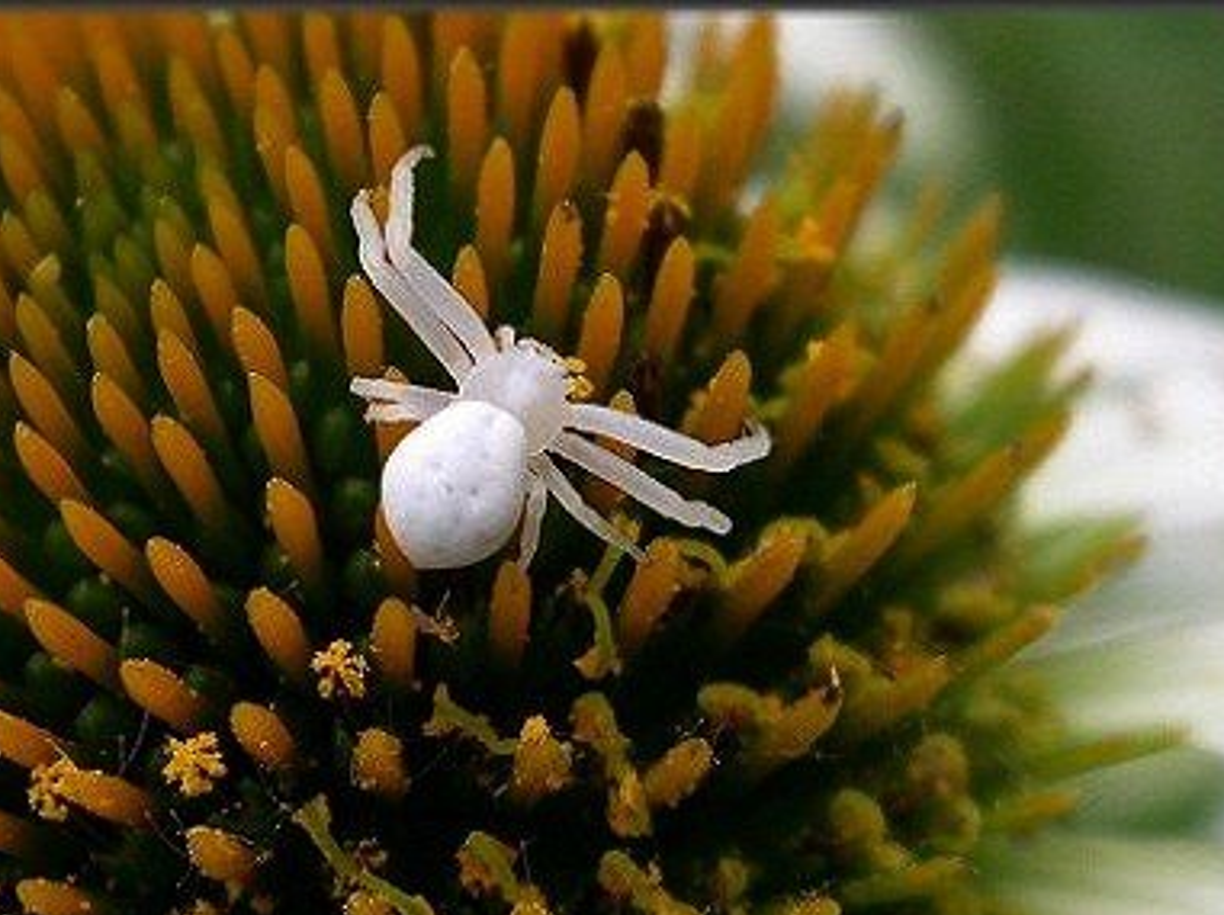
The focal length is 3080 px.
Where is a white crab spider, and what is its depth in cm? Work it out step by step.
Location: (499, 418)
Edge pixels: (351, 216), (637, 553)
Apparent size = sqrt((637 - 351)^2 + (553 - 216)^2) = 442 px
True size ≈ 1.0 cm
Distance = focal length * true size / apparent size = 3080 * 1.0 / 442 = 7.0 cm
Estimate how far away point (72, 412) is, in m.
0.073
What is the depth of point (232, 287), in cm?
7.3
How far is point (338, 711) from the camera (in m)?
0.070
